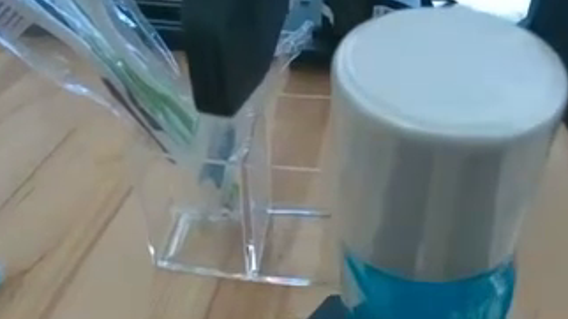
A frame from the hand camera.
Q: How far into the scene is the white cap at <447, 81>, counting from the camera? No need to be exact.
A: 0.06 meters
